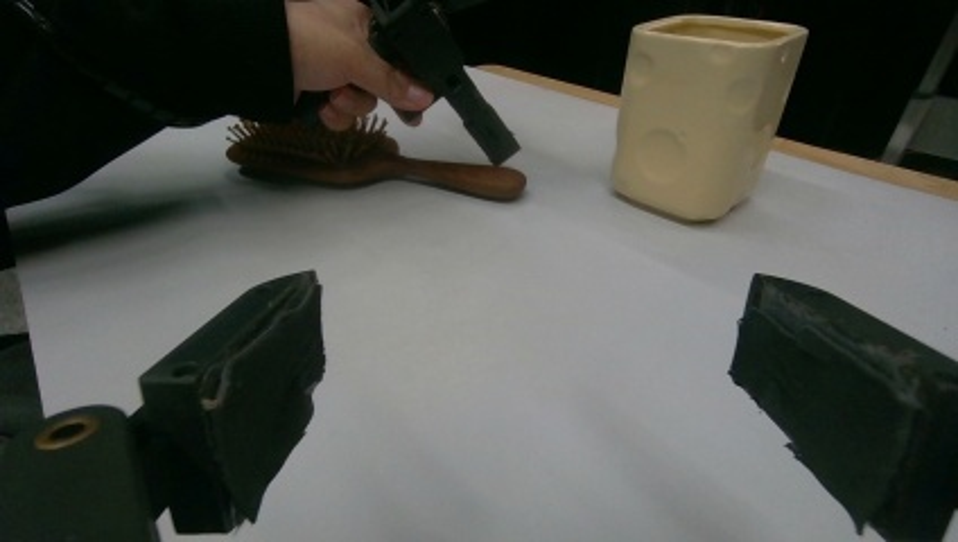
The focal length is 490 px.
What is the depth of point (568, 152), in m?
0.419
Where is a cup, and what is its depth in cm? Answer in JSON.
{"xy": [710, 64], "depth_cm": 26.1}
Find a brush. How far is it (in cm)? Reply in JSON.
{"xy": [346, 159], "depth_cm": 36.2}
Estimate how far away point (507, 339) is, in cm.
23.4
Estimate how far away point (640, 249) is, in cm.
29.6
